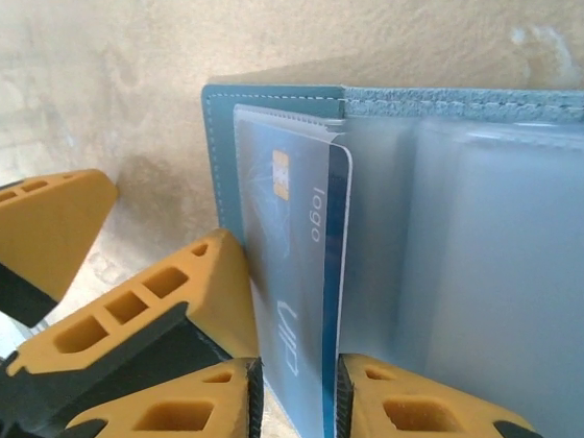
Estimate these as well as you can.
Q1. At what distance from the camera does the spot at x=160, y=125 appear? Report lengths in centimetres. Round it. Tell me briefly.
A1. In camera coordinates, the spot at x=160, y=125 has a depth of 15 cm.

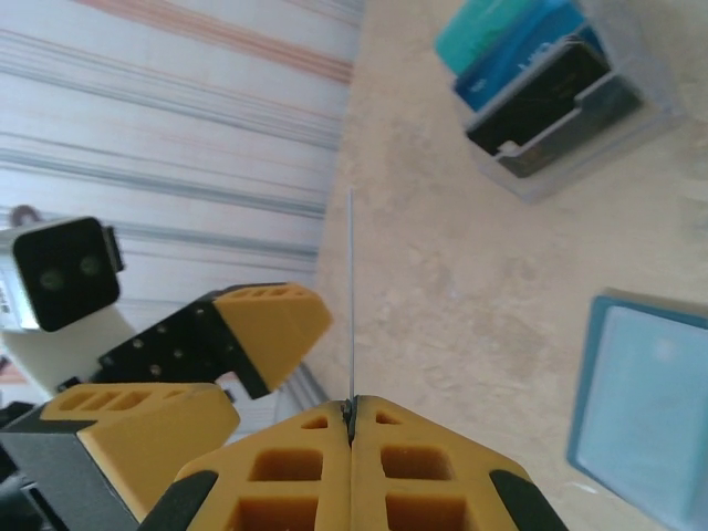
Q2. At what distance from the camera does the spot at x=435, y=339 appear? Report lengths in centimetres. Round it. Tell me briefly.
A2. In camera coordinates, the spot at x=435, y=339 has a depth of 40 cm.

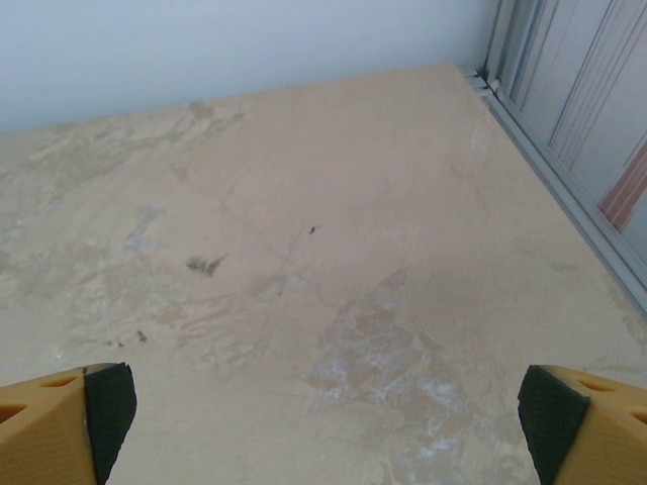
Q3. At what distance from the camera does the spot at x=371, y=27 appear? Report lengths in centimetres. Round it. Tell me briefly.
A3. In camera coordinates, the spot at x=371, y=27 has a depth of 53 cm.

